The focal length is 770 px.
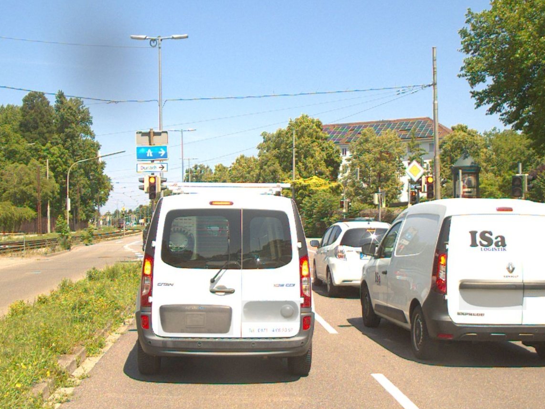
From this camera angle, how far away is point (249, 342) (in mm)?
7119

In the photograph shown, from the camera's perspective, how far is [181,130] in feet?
208

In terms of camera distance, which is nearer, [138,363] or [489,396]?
[489,396]

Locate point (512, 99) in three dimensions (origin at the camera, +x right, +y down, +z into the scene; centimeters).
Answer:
(1393, -580, 4551)

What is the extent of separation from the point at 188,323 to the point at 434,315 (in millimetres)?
2878

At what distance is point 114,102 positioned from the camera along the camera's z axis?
104 feet

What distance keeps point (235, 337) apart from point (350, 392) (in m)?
1.16

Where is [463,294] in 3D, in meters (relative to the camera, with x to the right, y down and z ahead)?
(2.06, 0.93, 8.39)

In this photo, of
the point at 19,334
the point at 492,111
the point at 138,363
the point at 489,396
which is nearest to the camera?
the point at 489,396

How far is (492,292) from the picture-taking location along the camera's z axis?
8373 millimetres

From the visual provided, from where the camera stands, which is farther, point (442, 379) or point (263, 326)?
point (442, 379)

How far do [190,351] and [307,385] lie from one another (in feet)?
3.82

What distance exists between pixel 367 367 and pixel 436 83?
37988 millimetres

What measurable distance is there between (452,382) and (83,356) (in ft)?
12.6

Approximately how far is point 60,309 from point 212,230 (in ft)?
12.0

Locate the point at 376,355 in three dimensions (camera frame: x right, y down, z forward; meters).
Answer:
(1.20, 1.67, 8.97)

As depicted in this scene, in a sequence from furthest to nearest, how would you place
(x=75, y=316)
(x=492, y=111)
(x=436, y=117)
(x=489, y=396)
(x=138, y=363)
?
(x=492, y=111), (x=436, y=117), (x=75, y=316), (x=138, y=363), (x=489, y=396)

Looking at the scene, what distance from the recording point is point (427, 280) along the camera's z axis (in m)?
8.76

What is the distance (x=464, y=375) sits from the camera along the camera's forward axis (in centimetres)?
798

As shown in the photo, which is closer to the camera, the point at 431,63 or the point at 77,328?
the point at 77,328

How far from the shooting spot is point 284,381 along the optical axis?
290 inches

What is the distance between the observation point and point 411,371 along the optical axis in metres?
7.95

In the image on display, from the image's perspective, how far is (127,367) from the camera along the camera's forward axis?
26.2 ft
